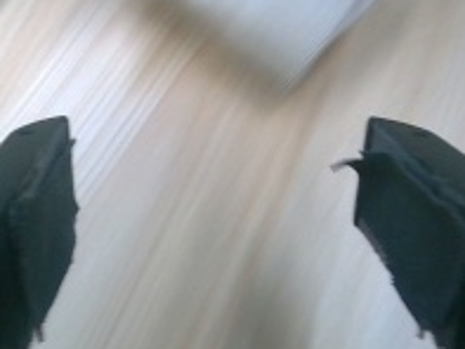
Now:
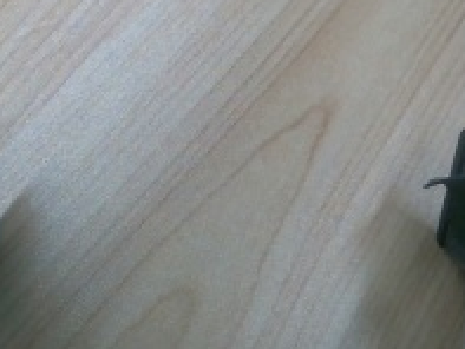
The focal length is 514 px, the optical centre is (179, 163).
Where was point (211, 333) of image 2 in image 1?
out of view
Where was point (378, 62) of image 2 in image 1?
out of view
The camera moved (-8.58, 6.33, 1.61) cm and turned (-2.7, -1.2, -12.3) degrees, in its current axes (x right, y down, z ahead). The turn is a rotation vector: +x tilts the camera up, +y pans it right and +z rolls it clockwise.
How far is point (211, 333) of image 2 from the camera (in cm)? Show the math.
Same point in image 1: out of view, so can't triangulate
Depth ≈ 9.1 cm
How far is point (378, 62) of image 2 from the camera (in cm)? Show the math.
Same point in image 1: out of view, so can't triangulate
Depth ≈ 11.5 cm
